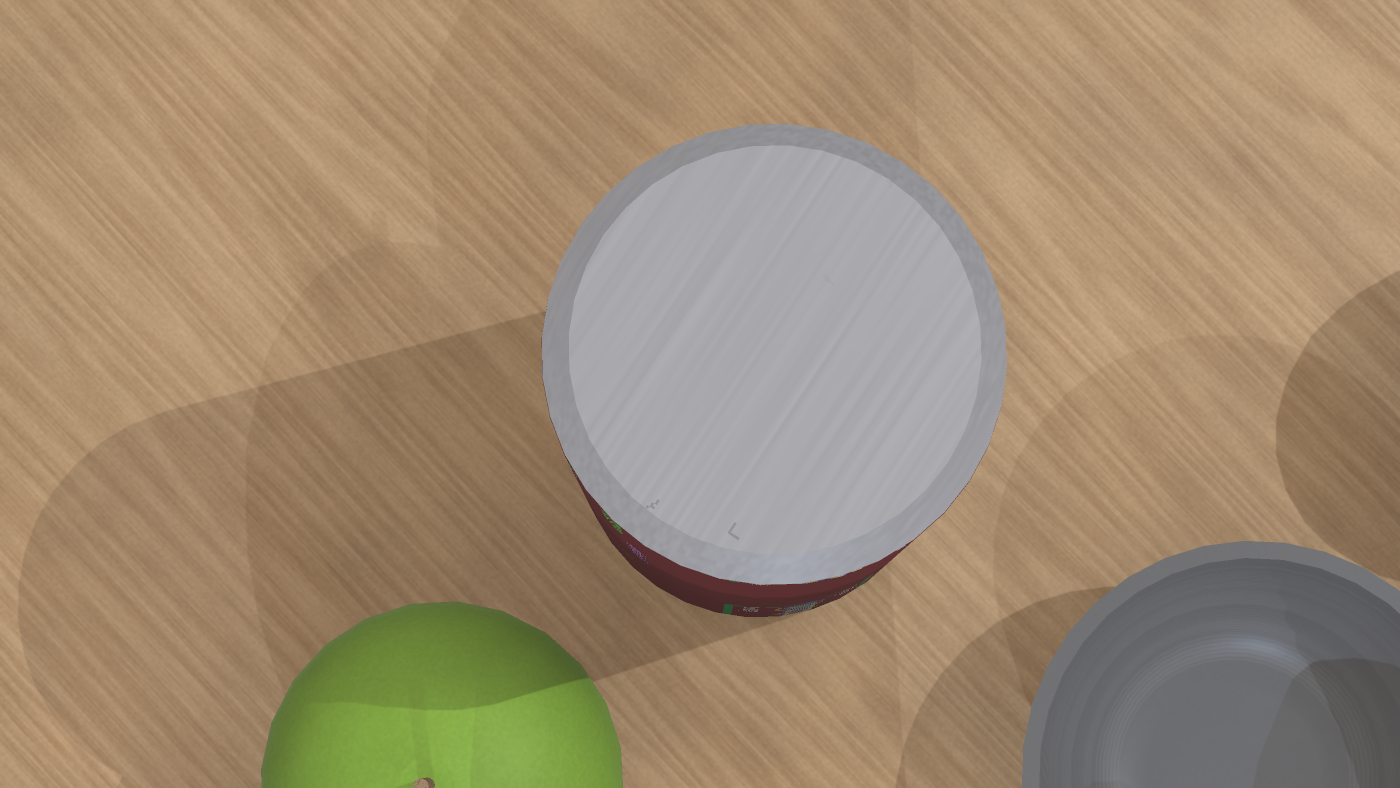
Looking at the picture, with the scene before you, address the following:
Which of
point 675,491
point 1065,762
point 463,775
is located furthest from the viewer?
point 1065,762

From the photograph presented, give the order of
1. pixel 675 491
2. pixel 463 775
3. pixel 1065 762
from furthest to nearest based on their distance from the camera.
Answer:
pixel 1065 762
pixel 463 775
pixel 675 491

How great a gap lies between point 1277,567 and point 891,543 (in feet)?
0.397

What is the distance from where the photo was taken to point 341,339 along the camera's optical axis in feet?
1.671

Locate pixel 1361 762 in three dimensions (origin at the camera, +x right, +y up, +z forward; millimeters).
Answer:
(119, -66, 495)

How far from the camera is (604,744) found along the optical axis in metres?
0.461

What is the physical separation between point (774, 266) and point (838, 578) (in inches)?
1.79

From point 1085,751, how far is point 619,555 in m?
0.091

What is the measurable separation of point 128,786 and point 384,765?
7.7 centimetres

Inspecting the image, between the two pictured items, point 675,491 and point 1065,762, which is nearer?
point 675,491

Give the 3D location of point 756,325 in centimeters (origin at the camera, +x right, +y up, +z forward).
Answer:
(0.8, 1.0, 38.6)

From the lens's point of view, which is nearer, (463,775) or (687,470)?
(687,470)

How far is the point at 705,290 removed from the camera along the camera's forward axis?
387 millimetres

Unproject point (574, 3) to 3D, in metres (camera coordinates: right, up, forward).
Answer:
(-0.024, 0.073, 0.517)

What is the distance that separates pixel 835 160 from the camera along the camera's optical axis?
1.277ft

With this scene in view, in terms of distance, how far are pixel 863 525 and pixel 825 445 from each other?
0.041 feet

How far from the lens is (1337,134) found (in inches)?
20.23

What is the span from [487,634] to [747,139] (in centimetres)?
11.0

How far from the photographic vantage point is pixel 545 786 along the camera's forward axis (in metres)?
0.448

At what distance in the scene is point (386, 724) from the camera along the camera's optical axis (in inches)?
17.55

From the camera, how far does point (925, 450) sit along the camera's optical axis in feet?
1.260

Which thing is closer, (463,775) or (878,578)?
(463,775)

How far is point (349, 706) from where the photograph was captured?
1.474 feet
